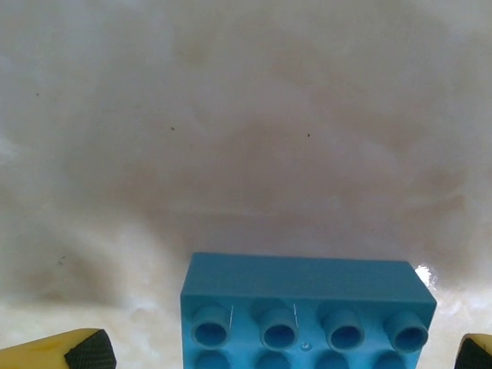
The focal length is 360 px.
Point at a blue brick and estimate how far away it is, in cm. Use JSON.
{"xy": [273, 325], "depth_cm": 8.3}
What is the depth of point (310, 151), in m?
0.089
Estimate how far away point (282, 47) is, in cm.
7.9
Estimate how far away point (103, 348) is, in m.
0.091
